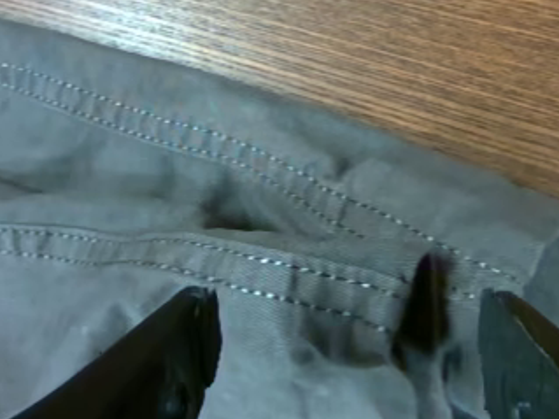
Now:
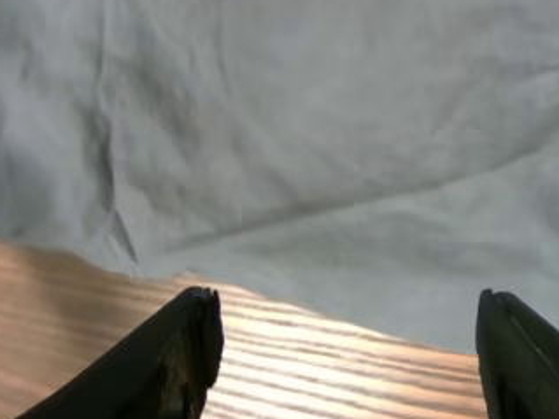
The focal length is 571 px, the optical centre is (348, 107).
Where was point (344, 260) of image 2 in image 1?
out of view
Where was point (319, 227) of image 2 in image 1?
out of view
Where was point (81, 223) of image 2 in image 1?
out of view
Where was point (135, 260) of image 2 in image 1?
out of view
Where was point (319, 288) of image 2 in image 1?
out of view
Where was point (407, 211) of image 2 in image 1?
out of view
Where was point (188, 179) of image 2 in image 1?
out of view
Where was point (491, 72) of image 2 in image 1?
out of view
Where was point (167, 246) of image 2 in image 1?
out of view
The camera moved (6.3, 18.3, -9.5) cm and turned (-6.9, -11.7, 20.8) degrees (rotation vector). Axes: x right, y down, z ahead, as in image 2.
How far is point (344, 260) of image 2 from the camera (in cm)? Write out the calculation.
Match in image 1: out of view, so can't triangulate
Depth by eye ≈ 26.0 cm
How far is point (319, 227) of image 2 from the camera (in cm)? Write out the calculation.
Match in image 1: out of view, so can't triangulate
Depth by eye ≈ 26.4 cm
